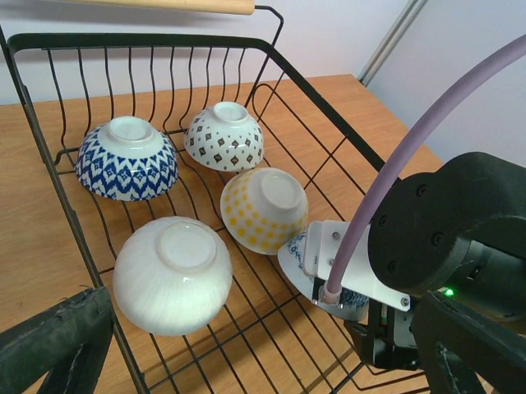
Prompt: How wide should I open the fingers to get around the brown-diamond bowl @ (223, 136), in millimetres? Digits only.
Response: 106

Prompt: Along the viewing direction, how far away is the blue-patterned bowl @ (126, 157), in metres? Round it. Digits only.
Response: 0.33

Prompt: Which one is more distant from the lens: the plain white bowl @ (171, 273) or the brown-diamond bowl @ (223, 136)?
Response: brown-diamond bowl

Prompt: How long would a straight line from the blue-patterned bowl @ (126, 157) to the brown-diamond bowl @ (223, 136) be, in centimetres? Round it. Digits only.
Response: 12

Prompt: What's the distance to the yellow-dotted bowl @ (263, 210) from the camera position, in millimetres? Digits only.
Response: 366

